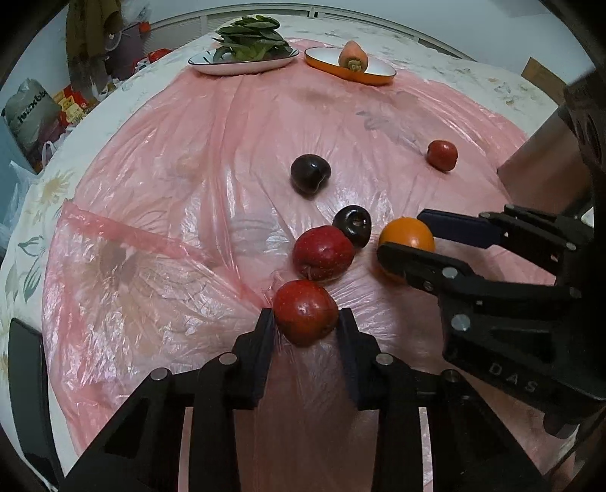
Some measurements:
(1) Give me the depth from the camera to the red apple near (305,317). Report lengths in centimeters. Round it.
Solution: Looks like 10cm.
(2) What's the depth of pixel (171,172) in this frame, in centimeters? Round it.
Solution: I'd say 15cm.
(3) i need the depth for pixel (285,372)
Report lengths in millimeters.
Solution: Approximately 105mm.
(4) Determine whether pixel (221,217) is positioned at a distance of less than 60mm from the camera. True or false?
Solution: false
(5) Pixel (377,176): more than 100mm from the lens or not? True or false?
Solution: true
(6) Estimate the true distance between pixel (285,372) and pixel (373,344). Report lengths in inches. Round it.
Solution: They're about 2in apart.
